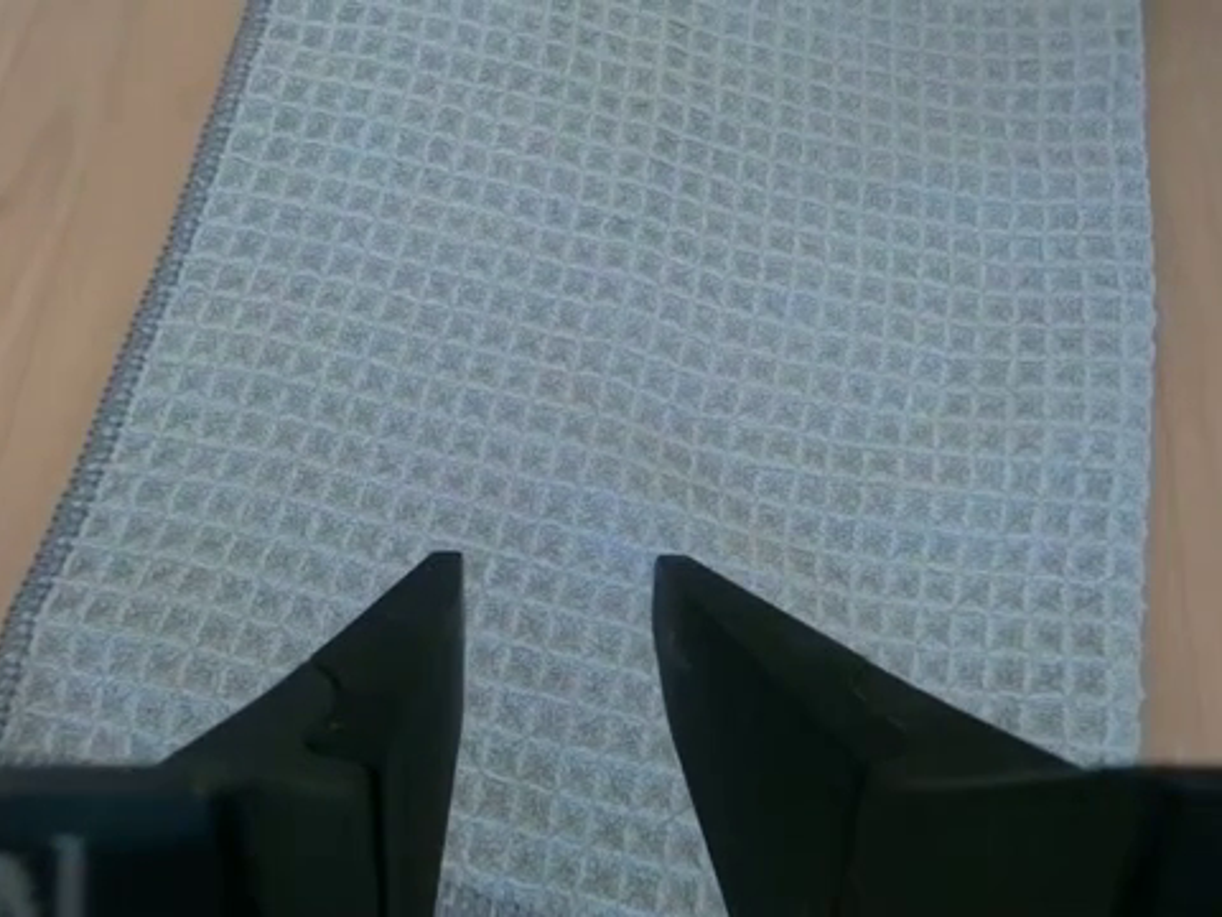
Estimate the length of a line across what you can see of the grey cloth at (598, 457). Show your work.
Physical size ≈ 21.2 cm
Opposite edges: (85, 457), (1146, 457)
Size in the image = 1146 - 85 = 1061 px
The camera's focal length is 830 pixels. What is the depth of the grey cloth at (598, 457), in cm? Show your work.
Distance from the camera = focal length * physical size / size in the image = 830 * 21.2 / 1061 = 16.6 cm
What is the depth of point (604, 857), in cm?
14.3
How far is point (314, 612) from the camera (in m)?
0.153
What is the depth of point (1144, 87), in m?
0.192
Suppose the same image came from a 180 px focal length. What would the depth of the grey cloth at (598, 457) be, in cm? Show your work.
Distance from the camera = focal length * physical size / size in the image = 180 * 21.2 / 1061 = 3.6 cm
